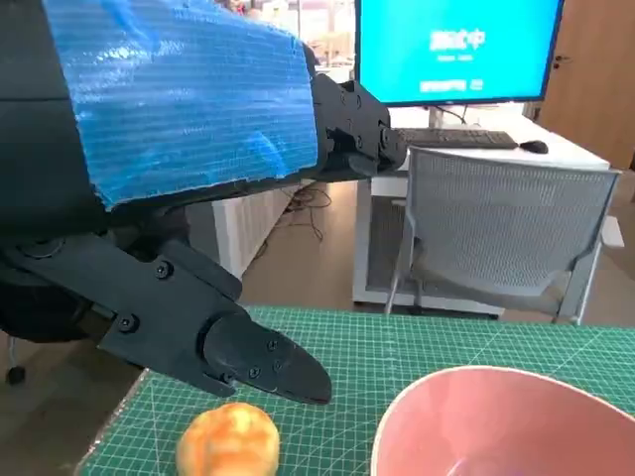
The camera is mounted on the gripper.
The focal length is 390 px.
**How far back from the lens is pixel (137,434)? [cm] Answer in JSON.**
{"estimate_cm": 34.1}

**how far between pixel (556,115) and pixel (424,373)
[cm] Answer in JSON.**
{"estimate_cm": 395.8}

**which is nearer, pixel (68,421) or pixel (556,115)
Answer in JSON.**
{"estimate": "pixel (68,421)"}

**Camera distance of pixel (604,94)? [cm] Answer in JSON.**
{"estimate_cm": 324.9}

**I'd like to know which is nearer the camera: pixel (424,373) or pixel (490,416). Answer in JSON.**
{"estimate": "pixel (490,416)"}

